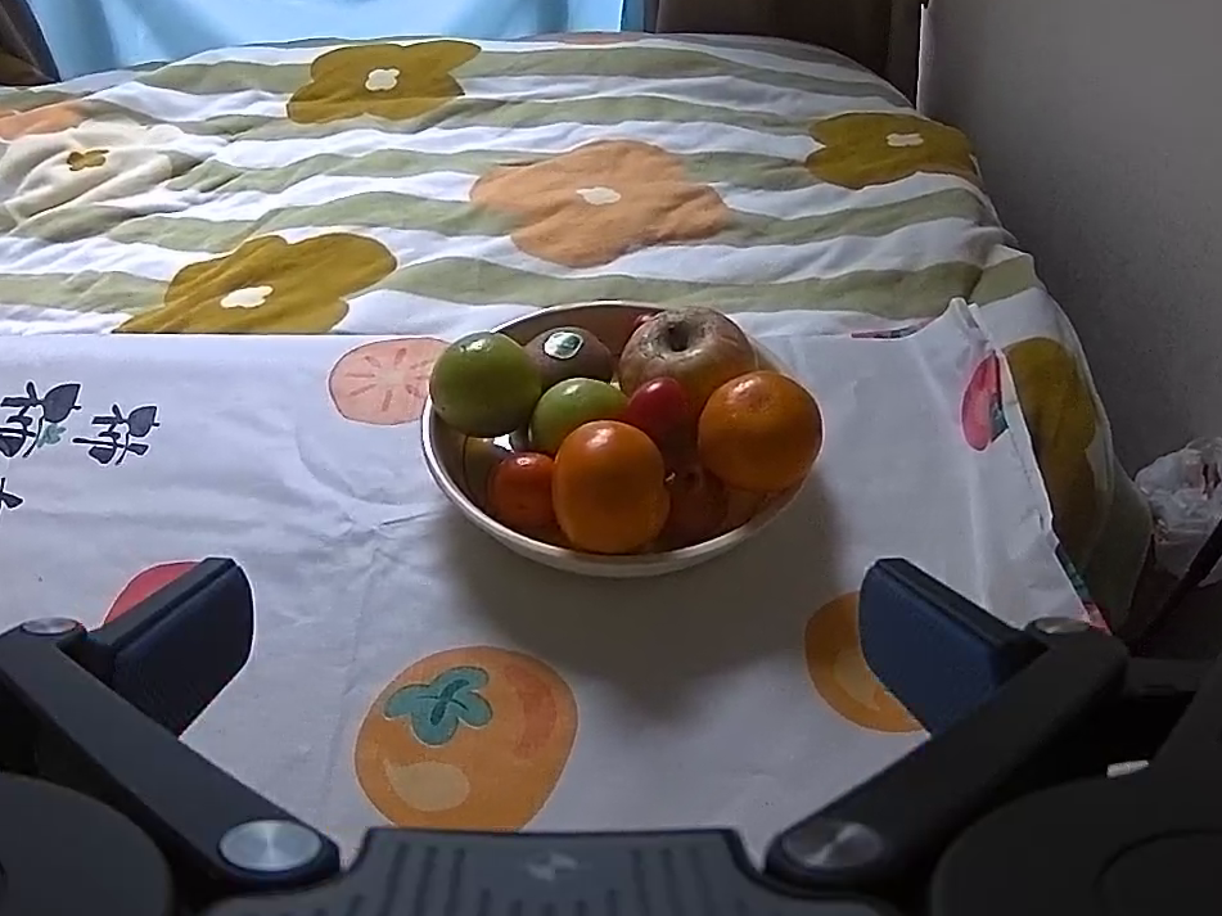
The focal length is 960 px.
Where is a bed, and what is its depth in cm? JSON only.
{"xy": [406, 168], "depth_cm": 116.2}
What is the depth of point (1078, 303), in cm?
112.1
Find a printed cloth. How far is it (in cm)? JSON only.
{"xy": [278, 477], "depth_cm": 50.0}
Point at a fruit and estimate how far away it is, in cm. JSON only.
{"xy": [618, 437], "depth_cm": 41.9}
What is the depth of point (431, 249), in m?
1.01
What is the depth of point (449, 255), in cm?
100.2
